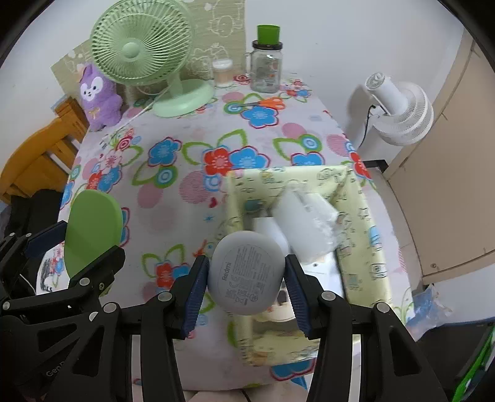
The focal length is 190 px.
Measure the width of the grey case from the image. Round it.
I'd estimate 4 centimetres.
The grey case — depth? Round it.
Estimated at 10 centimetres.
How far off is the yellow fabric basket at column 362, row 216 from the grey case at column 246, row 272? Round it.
About 15 centimetres, straight-line.
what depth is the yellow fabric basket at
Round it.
18 centimetres or so.
